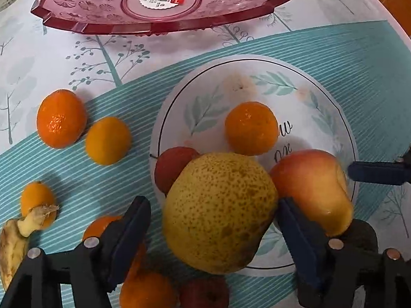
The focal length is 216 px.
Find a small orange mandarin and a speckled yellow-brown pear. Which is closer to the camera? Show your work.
Small orange mandarin: at (251, 128), depth ~ 14.3 cm
Speckled yellow-brown pear: at (219, 212), depth ~ 9.1 cm
Depths: 9.1 < 14.3
Answer: speckled yellow-brown pear
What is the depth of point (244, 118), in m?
0.145
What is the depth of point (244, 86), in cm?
19.1
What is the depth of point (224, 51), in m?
0.200
